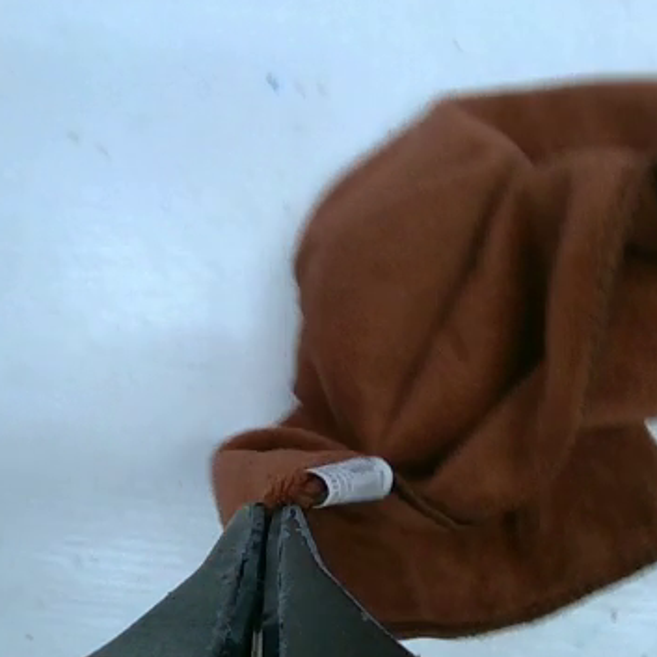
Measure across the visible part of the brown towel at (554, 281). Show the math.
Physical span ≈ 18.6 cm
Opposite edges: (554, 88), (554, 607)
Span in the image = 607 − 88 = 519 px
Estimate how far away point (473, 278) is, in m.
0.218
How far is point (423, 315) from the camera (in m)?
0.217
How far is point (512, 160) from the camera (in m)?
0.228
